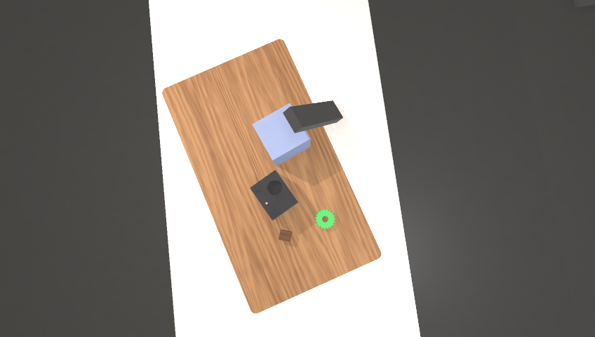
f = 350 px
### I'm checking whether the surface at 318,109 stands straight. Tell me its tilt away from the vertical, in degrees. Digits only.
39

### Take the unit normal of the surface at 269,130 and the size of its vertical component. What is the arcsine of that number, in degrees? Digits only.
90

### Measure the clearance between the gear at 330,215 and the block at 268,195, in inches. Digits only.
2

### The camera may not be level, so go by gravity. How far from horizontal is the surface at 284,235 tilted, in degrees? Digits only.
1

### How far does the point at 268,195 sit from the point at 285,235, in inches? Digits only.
5

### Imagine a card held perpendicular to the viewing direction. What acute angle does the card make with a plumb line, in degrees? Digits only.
84

